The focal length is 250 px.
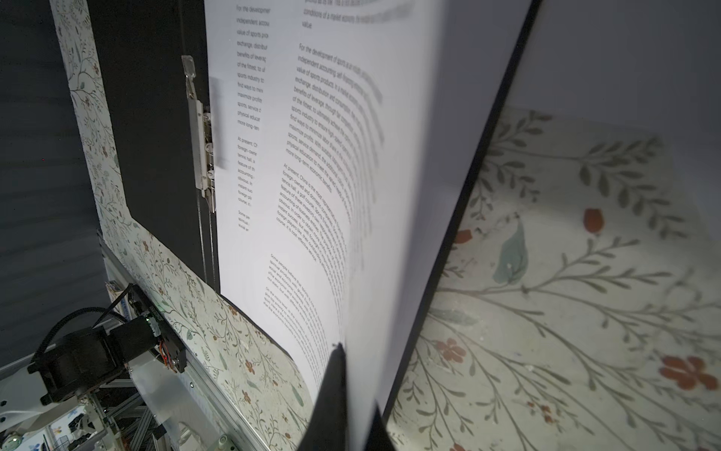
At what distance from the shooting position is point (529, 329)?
125 mm

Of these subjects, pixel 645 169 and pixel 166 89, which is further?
pixel 166 89

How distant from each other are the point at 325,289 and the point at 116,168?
43.9 cm

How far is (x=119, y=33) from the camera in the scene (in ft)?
0.940

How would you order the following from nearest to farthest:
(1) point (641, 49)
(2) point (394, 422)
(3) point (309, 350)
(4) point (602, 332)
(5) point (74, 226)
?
(1) point (641, 49) → (4) point (602, 332) → (2) point (394, 422) → (3) point (309, 350) → (5) point (74, 226)

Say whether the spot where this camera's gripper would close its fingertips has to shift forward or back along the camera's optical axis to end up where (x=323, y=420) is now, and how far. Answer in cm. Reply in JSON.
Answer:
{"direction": "back", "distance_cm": 3.2}

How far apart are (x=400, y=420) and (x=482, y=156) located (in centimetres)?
18.5

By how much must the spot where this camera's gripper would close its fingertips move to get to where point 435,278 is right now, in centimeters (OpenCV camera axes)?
(5.1, -1.9, 5.2)

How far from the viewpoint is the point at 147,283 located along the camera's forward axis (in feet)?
1.562

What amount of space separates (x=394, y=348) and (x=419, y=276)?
2.30 inches

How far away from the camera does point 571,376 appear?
12.0 cm

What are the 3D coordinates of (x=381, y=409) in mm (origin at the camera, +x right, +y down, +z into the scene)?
(9, 46, 65)

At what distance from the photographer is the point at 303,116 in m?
0.172

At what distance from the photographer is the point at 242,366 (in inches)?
12.86

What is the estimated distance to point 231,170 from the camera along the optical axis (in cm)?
23.0

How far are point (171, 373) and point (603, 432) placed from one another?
2.208 feet

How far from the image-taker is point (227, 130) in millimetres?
219

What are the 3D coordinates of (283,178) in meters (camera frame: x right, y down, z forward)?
(-0.050, -0.030, 0.197)

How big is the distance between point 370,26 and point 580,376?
18.9 cm

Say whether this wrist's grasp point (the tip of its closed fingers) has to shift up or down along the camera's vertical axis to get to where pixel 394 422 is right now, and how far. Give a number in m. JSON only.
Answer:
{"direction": "down", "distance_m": 0.095}

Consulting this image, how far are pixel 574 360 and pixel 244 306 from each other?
27.5cm

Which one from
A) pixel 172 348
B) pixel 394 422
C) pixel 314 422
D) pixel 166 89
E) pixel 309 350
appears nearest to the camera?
pixel 314 422

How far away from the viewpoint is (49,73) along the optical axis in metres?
0.462

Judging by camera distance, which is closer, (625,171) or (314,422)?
(314,422)

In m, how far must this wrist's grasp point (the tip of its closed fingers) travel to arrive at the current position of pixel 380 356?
0.103

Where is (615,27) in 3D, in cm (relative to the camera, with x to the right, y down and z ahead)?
(9.1, -6.2, 8.6)

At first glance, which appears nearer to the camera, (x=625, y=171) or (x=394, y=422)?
(x=625, y=171)
